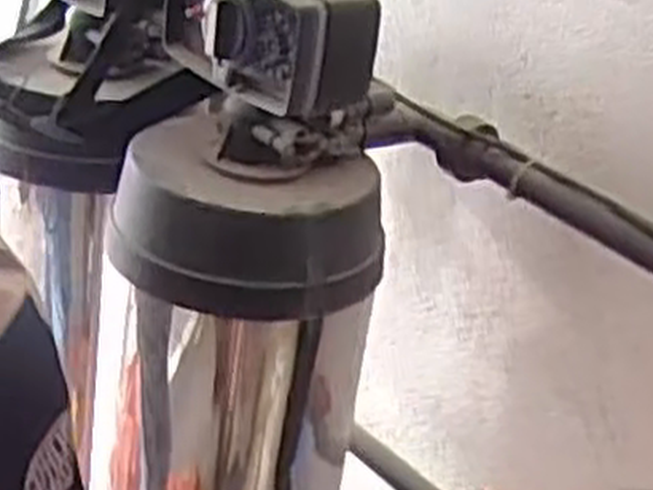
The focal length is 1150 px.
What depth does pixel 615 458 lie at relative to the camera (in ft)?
3.886

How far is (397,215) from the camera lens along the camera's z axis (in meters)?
1.433

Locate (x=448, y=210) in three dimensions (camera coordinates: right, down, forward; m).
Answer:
(0.142, -0.040, 1.343)

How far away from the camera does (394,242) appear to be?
146.5 cm

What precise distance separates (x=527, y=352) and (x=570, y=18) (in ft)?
1.211

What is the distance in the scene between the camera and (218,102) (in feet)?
3.809

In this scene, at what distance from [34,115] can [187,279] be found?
0.914 feet

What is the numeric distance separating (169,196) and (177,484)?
41.10 inches

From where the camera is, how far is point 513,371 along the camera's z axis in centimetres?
129.7

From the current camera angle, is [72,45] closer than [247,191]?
No

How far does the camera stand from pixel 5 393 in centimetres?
63.2

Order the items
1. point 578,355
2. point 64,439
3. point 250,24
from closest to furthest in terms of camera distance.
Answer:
point 64,439 < point 250,24 < point 578,355

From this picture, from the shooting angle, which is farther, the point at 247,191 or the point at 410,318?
the point at 410,318

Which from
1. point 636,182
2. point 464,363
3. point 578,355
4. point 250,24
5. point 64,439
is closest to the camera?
point 64,439

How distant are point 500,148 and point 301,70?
0.240 m

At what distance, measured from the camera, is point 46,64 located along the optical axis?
123.5 centimetres

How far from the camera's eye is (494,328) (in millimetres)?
1310

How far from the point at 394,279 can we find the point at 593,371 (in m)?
0.345

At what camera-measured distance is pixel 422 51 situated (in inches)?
52.25

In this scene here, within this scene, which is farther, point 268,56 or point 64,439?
point 268,56

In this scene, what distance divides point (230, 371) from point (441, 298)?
1.788ft

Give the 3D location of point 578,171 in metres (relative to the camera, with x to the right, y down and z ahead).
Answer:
(0.252, -0.074, 1.148)

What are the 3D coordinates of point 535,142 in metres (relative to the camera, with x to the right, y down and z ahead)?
(0.220, -0.108, 1.206)
